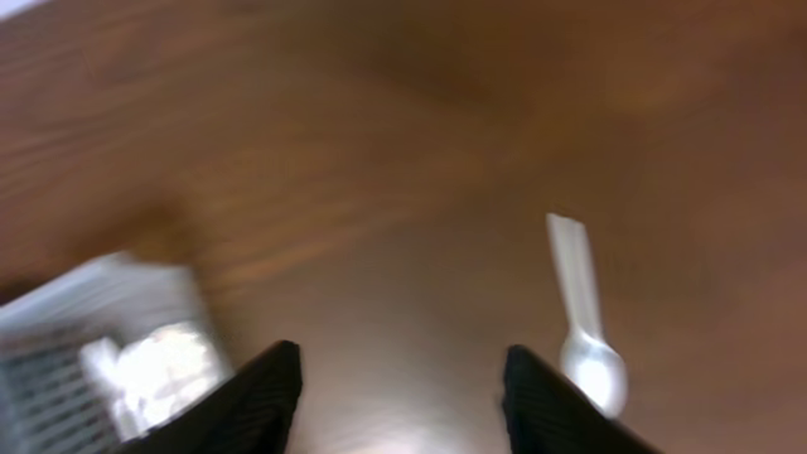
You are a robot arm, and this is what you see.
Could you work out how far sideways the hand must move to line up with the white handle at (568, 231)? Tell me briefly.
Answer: Estimate: 14.7 cm right.
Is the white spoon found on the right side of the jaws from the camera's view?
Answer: yes
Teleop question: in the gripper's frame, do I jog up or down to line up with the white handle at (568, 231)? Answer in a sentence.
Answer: Move the gripper down.
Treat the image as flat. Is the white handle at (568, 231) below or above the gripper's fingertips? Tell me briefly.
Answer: In the image, the white handle at (568, 231) is above the gripper's fingertips.
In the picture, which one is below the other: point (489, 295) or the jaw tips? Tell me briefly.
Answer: The jaw tips appear below point (489, 295) in the picture.
